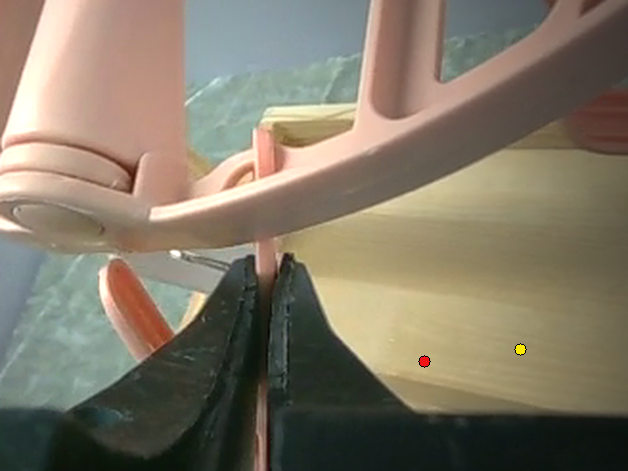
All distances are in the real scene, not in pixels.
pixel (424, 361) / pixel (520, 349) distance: 6.8 cm.
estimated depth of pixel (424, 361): 53.3 cm.
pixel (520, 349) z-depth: 50.0 cm.
